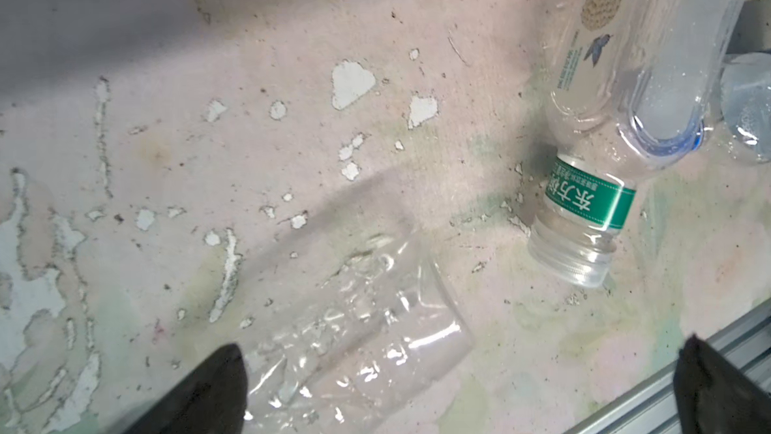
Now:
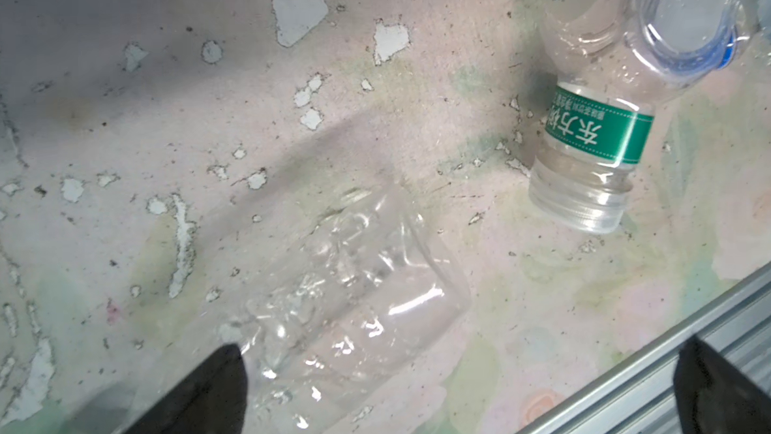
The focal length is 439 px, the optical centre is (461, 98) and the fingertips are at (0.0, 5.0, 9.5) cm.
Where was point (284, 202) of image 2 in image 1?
[319, 241]
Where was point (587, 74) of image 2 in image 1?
[581, 147]
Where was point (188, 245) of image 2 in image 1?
[232, 274]
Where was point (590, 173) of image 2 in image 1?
[582, 234]
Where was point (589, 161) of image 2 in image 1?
[581, 223]
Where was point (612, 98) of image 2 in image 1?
[602, 173]
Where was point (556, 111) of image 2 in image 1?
[556, 180]
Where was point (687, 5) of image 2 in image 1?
[665, 106]
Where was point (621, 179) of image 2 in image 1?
[607, 241]
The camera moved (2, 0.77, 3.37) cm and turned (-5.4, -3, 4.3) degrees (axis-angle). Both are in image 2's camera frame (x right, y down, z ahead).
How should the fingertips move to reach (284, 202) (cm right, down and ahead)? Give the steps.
In image 1: (319, 241)
Lens distortion: small
Corrected for the turn = (319, 241) rotated by (5.4, 3, -4.3) degrees = (356, 204)
Parallax in x = 356 - 284 = 72 px
Pixels from centre = 356 - 461 = -105 px
Depth = (focal length * move right - pixels from centre * move ahead) / parallax = (439 * 2 - (-105) * 3.37) / 72 = (878 - (-353.85)) / 72 = 1231.85 / 72 = 17.1 cm
Right of the camera ~ -6.9 cm
Down from the camera ~ 3.7 cm
Offset = (right, down, depth) - fingertips = (-6.9, 3.7, 17.1) - (0.0, 5.0, 9.5) = (-6.9, -1.3, 7.6) cm
Between the fingers? no
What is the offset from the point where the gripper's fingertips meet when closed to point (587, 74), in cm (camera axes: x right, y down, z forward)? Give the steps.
In image 1: (581, 147)
Lens distortion: small, but non-square pixels can throw off triangulation
Depth by eye ~ 16.3 cm
Right of the camera = (x - centre x) * depth / focal length = (587 - 461) * 16.3 / 439 = 4.7 cm
Down from the camera = (y - centre y) * depth / focal length = (74 - 98) * 16.3 / 439 = -0.9 cm
Offset = (right, down, depth) - fingertips = (4.7, -0.9, 16.3) - (0.0, 5.0, 9.5) = (4.7, -5.9, 6.8) cm
Between the fingers? no
